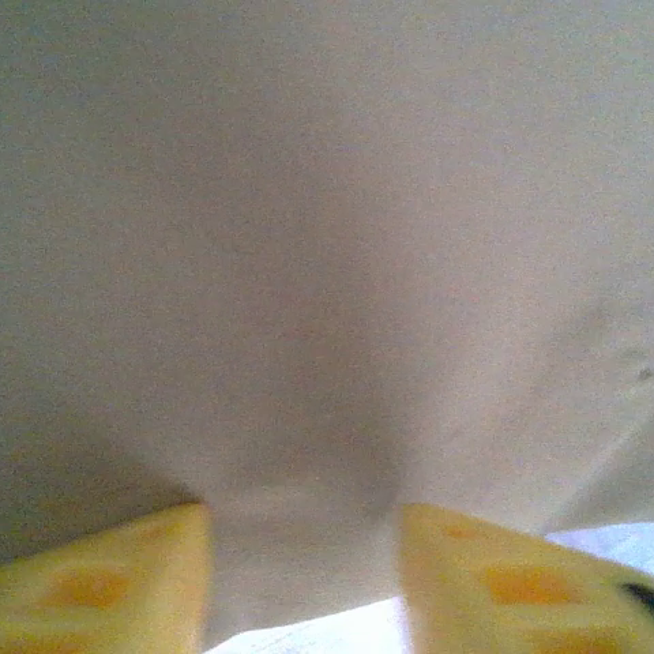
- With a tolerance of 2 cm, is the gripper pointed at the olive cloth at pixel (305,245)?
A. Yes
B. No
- B.
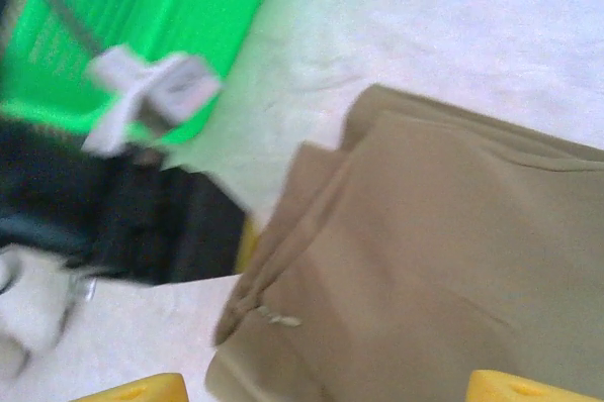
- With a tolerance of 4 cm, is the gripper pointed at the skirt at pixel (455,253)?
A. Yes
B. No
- B.
